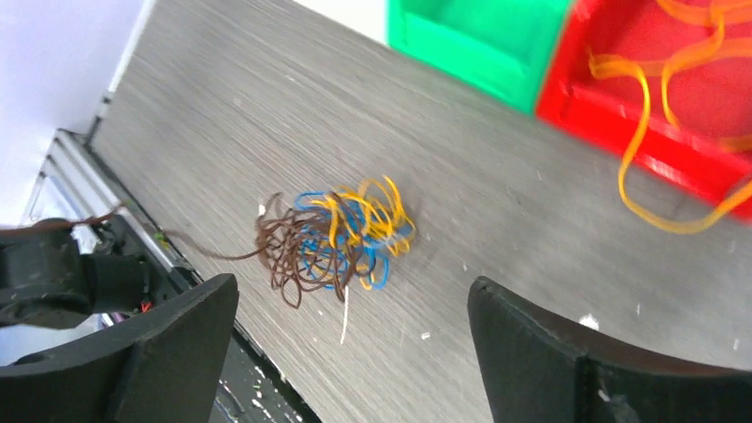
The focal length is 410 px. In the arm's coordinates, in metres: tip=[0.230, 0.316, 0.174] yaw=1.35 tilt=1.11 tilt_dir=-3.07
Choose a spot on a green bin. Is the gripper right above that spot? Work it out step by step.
Green bin: pixel (495, 33)
Spot straight below the gripper: (467, 291)
Error right in the image ≈ 0.030 m
Error up in the image ≈ 0.180 m
Image right, in the arm's axes = (cos(yaw), sin(yaw)) = (cos(1.35), sin(1.35)) = (0.219, 0.976)
Image up, in the arm's axes = (-sin(yaw), cos(yaw)) = (-0.976, 0.219)
Move = error right * image right + error up * image up = 0.030 * (0.219, 0.976) + 0.180 * (-0.976, 0.219) = (-0.169, 0.069) m
Goal = tip + move = (0.230, 0.316) + (-0.169, 0.069) = (0.061, 0.385) m
Length of the move = sqrt((-0.169)^2 + 0.069^2) = 0.183 m
Lined up (within 0.02 m)? 0.183 >= 0.02, so no
